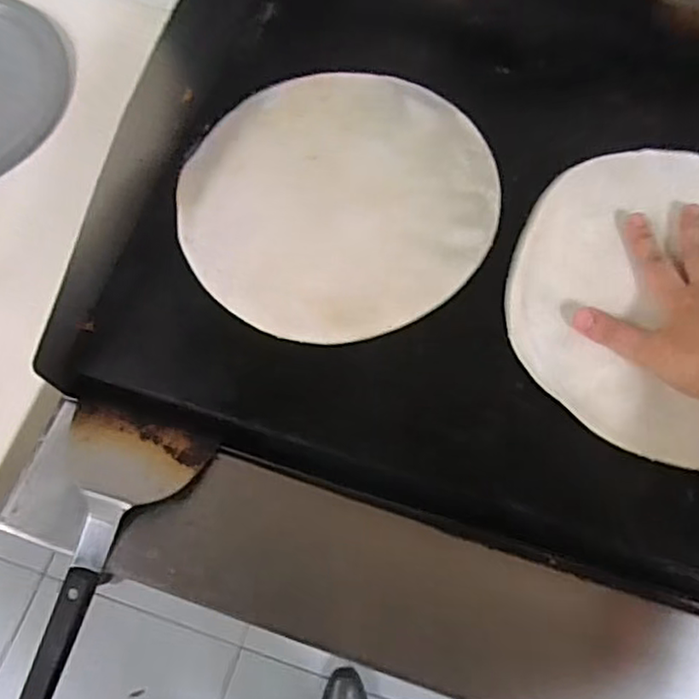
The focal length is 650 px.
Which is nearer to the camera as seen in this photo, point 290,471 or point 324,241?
point 290,471

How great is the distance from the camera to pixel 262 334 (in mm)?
476

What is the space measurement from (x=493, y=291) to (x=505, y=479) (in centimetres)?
13.9

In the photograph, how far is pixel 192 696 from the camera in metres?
1.196

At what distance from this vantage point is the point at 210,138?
1.793 ft

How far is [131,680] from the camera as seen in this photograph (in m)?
1.179

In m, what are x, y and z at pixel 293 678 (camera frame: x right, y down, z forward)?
(-0.104, 0.614, 1.213)

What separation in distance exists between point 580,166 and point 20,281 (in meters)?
0.568

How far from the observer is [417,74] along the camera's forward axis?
591 millimetres

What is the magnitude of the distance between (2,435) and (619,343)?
540mm

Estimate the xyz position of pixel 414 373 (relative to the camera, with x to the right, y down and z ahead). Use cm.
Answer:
(4.6, 1.7, 45.8)

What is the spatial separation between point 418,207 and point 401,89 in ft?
0.415

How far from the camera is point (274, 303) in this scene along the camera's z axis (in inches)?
19.19

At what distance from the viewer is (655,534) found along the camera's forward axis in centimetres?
42.6

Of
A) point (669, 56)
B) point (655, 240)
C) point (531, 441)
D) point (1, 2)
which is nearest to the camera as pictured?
point (531, 441)

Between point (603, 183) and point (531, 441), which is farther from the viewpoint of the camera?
point (603, 183)

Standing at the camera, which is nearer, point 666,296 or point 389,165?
point 666,296

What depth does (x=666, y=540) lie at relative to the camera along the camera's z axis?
42.5 centimetres

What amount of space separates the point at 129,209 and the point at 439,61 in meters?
0.300

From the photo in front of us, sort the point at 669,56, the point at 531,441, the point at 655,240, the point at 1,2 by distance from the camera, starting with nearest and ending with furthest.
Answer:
1. the point at 531,441
2. the point at 655,240
3. the point at 669,56
4. the point at 1,2

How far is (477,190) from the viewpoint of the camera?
1.713 feet

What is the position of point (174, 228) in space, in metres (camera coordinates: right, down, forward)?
(-0.137, -0.095, 0.508)

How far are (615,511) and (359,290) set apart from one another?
0.234 metres
